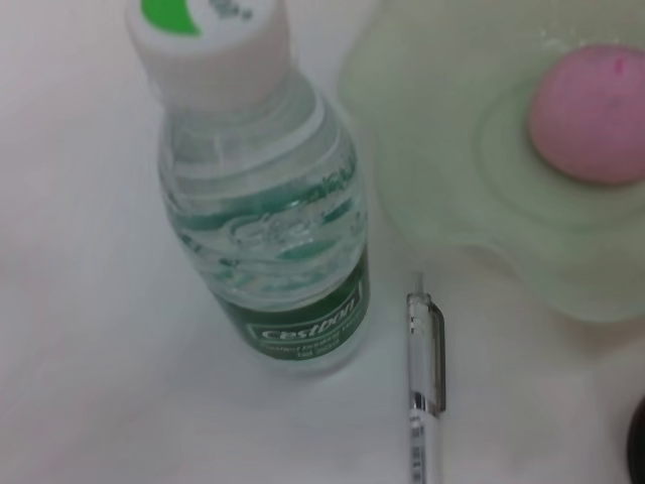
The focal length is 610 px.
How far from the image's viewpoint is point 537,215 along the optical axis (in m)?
0.28

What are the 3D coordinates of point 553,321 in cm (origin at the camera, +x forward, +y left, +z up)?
(26.1, -9.5, -3.3)

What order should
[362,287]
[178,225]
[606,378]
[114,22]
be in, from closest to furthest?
[178,225] < [362,287] < [606,378] < [114,22]

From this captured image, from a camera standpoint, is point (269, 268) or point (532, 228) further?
point (532, 228)

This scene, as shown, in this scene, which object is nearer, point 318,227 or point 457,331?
point 318,227

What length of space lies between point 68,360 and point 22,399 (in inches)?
0.93

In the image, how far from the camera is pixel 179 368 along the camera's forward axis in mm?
264

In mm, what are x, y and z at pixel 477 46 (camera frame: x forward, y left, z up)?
(314, -75, 100)

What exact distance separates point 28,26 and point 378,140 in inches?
9.35

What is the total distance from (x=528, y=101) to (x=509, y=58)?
0.085 ft

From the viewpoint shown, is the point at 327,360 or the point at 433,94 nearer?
the point at 327,360

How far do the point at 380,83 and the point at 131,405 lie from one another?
195mm

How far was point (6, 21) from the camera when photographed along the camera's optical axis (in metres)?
0.39

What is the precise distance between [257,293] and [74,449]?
128mm

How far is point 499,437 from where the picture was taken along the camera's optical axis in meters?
0.24

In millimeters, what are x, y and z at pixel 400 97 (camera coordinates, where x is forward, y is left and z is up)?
(309, -36, 74)

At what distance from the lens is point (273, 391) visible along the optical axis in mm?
256

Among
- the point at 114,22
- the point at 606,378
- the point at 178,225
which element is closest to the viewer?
the point at 178,225

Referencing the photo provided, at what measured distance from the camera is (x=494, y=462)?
0.774 feet

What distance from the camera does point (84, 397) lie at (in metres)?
0.26

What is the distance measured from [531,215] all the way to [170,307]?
17.1 centimetres

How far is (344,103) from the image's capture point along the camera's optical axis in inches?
12.98

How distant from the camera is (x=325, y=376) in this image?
258 mm
